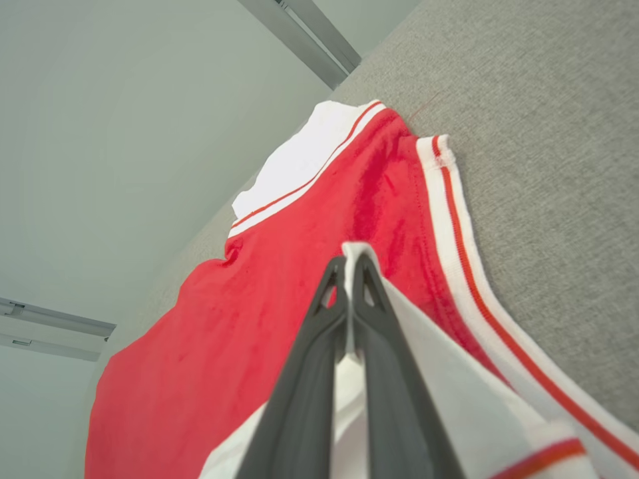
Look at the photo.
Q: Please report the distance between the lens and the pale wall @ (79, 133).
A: 23.1 inches
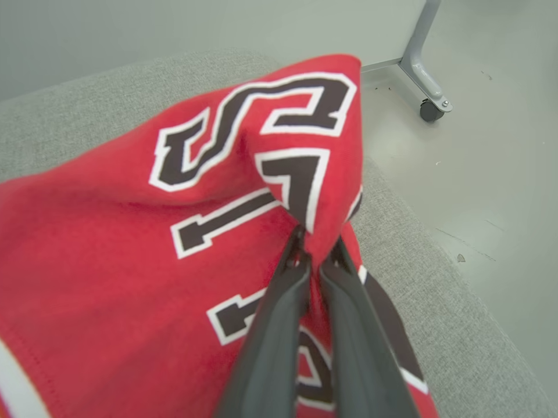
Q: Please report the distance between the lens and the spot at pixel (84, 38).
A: 17.7 inches
